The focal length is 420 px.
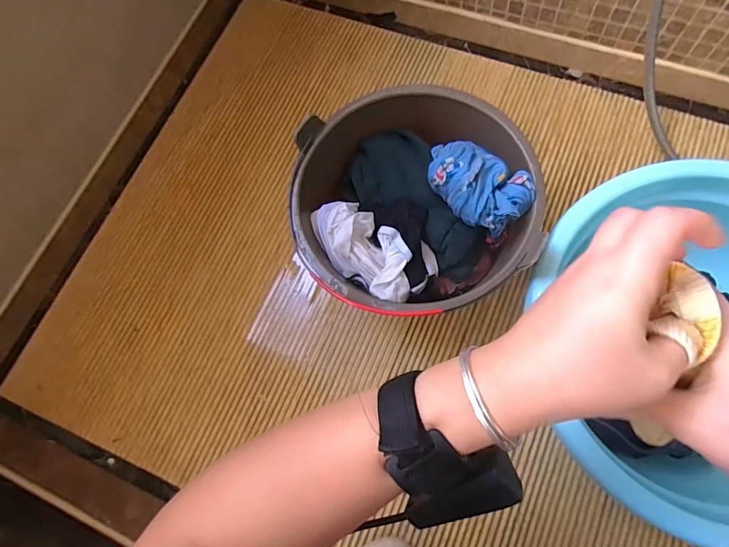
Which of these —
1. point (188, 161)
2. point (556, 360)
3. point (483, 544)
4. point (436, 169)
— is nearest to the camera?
point (556, 360)

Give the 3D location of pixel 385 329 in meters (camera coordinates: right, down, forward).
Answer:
(0.033, 0.080, 0.592)

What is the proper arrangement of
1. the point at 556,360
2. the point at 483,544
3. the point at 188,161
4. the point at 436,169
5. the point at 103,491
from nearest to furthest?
the point at 556,360, the point at 436,169, the point at 483,544, the point at 103,491, the point at 188,161

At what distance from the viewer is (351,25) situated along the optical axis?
0.73 meters

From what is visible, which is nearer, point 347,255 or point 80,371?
point 347,255

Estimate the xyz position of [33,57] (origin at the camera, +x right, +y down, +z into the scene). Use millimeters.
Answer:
(-457, -301, 631)

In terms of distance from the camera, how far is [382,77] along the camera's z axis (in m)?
0.71

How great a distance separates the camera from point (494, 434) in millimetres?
205

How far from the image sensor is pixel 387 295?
0.45 metres

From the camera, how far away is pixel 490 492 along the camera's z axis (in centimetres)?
24.6

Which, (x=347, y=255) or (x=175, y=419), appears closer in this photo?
(x=347, y=255)

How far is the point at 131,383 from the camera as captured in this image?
61.3cm

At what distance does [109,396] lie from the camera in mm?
609

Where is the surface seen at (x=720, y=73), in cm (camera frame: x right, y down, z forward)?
(57.0, -32.1, 61.0)

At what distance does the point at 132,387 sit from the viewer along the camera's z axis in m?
0.61

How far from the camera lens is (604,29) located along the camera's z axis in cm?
63.6

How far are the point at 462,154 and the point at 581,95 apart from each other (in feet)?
1.17

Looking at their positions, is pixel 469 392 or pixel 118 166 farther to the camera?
pixel 118 166

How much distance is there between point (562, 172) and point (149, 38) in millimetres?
726

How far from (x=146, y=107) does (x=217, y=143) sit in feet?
0.53

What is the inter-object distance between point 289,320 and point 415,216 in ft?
0.86

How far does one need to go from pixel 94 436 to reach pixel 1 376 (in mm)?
181

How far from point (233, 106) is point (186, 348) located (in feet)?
1.33
